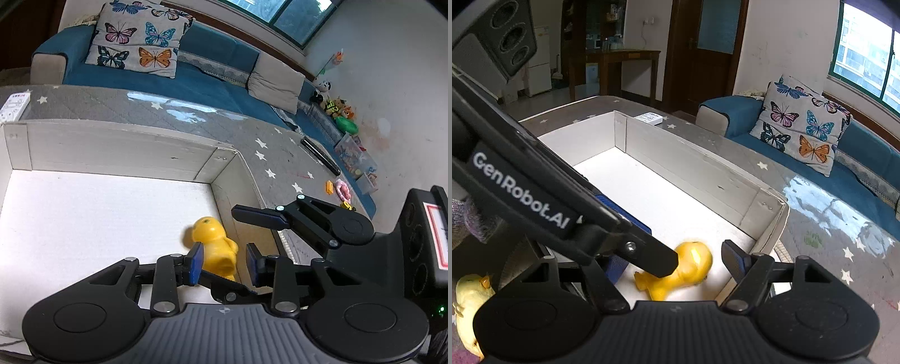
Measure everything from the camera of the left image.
need distance the spot at pixel (371, 332) to the white cardboard box @ (112, 145)
In centimeters, please. 24.0
Depth estimate for the white cardboard box @ (112, 145), please. In centimeters, please. 19.1
Estimate the distance between the camera and the orange block @ (329, 187). In centimeters, please. 50.3
Which is nearest the camera out of the grey star-patterned table @ (274, 165) and the black remote @ (320, 155)? grey star-patterned table
What's the depth of the spot at pixel (249, 24) in this frame? In centimeters, please. 179.1
